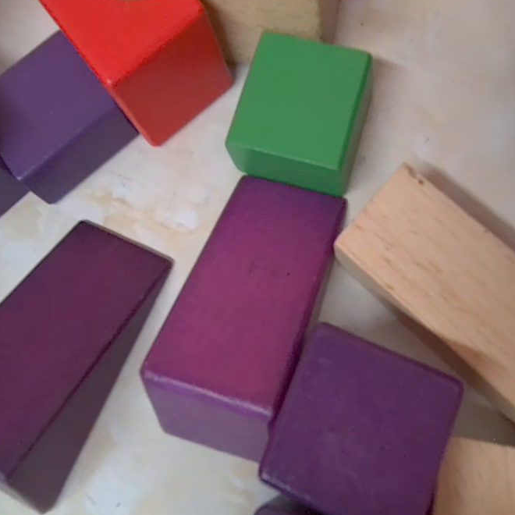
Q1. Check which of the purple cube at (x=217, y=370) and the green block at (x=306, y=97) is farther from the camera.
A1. The green block

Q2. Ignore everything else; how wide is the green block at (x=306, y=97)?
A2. 1.2 in

